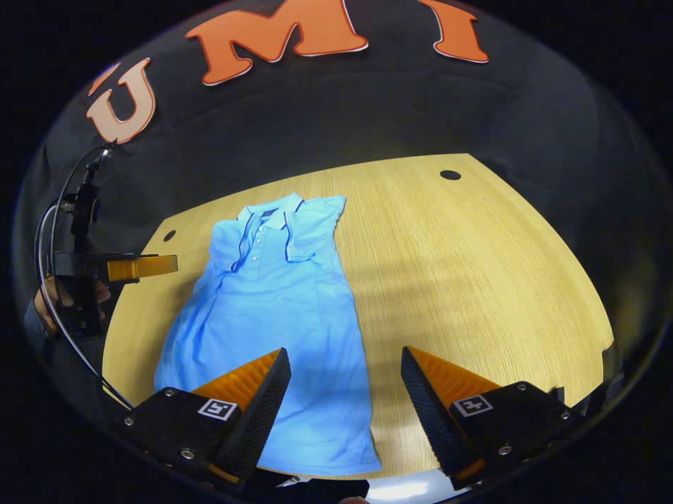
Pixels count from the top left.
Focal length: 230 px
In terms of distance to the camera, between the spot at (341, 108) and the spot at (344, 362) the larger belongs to the spot at (341, 108).
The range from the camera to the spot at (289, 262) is 366 mm.
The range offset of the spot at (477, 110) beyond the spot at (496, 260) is 112 mm.
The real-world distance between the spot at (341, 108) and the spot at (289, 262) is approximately 417 mm.
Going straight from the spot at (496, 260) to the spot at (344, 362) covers 276 mm.
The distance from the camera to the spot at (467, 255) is 302 mm.
